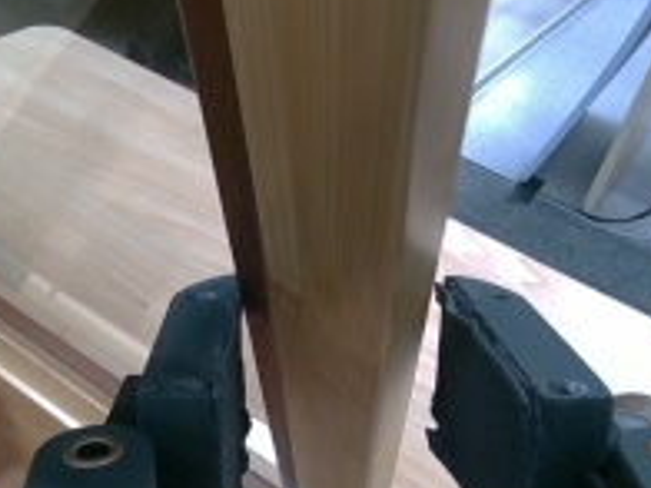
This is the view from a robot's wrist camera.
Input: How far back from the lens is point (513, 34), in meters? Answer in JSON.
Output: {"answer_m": 2.41}
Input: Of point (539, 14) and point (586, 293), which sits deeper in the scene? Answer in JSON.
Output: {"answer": "point (539, 14)"}
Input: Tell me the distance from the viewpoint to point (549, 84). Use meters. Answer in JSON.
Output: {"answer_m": 2.17}
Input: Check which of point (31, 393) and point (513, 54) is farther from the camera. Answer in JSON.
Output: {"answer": "point (513, 54)"}
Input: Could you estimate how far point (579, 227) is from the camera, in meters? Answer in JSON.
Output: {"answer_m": 1.65}
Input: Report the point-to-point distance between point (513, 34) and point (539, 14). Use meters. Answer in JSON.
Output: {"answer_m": 0.23}
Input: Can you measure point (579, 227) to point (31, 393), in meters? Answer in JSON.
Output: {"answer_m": 1.56}
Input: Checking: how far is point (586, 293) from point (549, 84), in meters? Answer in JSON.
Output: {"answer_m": 1.86}
